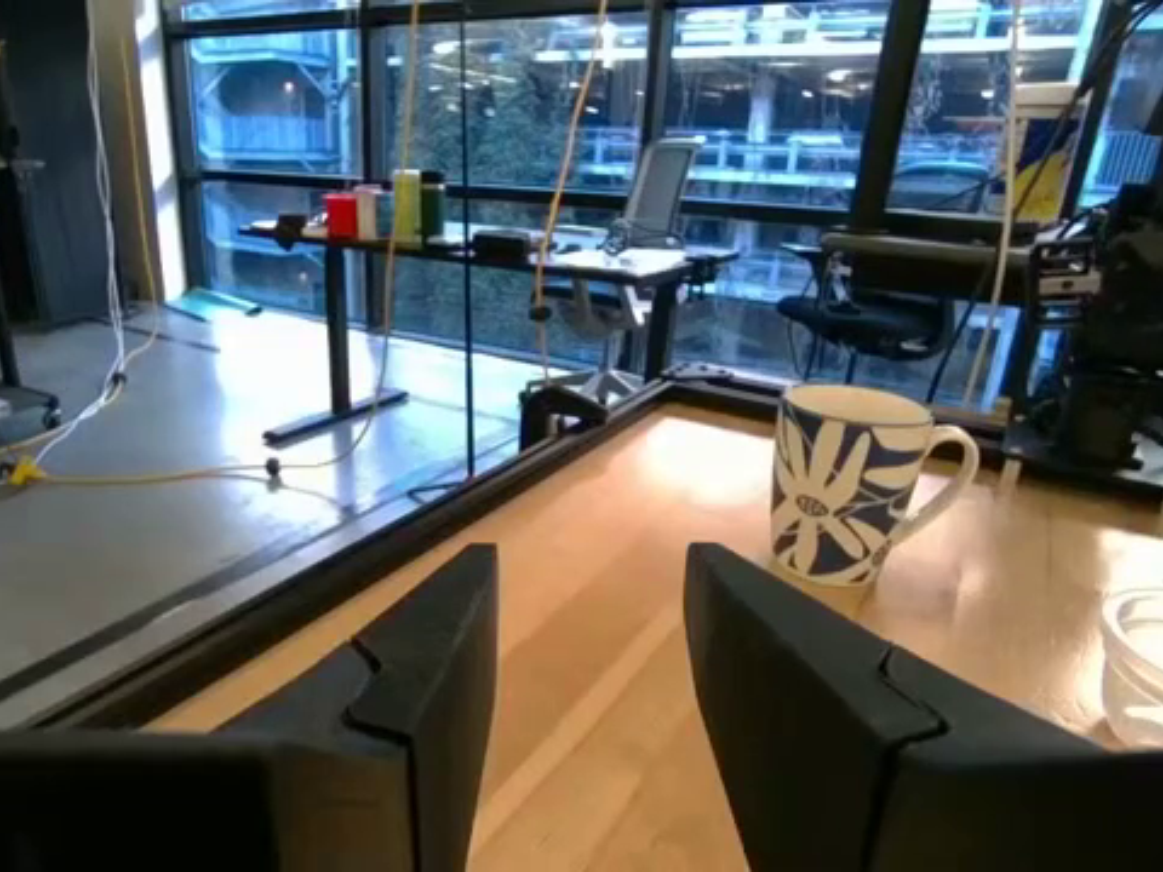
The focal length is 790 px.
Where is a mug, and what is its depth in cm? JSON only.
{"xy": [861, 434], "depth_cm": 43.6}
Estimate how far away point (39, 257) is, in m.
3.970
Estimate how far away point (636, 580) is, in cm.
48.4
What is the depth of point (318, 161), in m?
4.049
